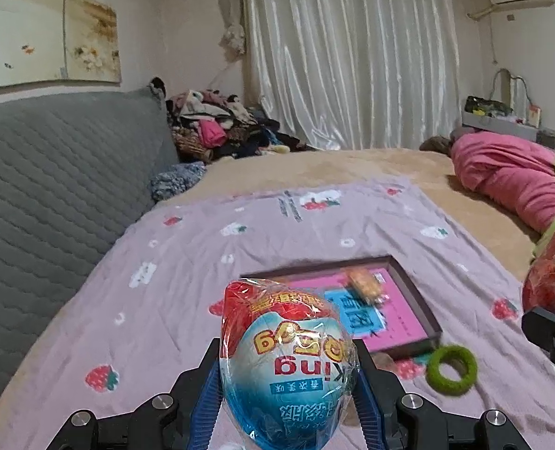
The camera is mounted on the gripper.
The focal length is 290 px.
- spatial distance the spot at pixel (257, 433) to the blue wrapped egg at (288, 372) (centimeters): 2.5
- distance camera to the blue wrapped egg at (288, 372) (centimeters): 8.2
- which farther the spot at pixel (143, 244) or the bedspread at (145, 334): spot at pixel (143, 244)
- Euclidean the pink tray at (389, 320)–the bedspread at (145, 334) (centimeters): 42.3
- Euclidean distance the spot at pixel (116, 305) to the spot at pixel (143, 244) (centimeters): 26.7
